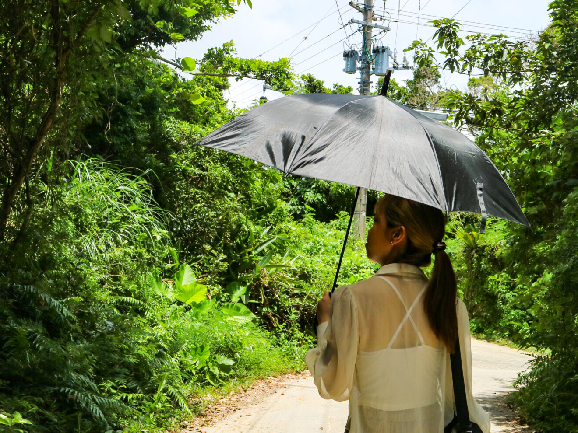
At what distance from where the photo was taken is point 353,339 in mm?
2285

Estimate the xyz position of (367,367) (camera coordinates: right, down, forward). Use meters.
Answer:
(0.28, 0.54, 2.34)

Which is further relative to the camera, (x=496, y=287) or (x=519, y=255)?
(x=496, y=287)

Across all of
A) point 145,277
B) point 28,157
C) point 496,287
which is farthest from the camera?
point 496,287

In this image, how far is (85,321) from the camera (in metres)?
7.12

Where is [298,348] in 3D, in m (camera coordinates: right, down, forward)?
(0.19, 2.61, 12.84)

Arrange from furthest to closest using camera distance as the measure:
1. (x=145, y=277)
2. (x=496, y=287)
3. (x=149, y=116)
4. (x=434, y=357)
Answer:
(x=496, y=287), (x=149, y=116), (x=145, y=277), (x=434, y=357)

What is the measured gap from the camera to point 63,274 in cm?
725

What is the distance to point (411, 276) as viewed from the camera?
241 centimetres

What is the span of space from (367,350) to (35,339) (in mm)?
4358

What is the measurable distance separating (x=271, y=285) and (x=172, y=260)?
2.56m

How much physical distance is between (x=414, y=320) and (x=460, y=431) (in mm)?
437

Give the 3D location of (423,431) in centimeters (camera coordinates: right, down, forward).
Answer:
(49, 78, 234)

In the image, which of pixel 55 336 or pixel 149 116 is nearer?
pixel 55 336

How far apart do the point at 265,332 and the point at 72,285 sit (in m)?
5.74

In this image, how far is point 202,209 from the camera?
13361mm

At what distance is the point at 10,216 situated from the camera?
671 cm

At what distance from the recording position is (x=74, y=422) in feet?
18.4

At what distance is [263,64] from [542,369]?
14.3 meters

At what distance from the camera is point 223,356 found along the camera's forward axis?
987 cm

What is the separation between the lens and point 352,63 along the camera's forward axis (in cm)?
2531

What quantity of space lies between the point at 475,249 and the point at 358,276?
5313 mm

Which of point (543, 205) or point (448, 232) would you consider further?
point (448, 232)
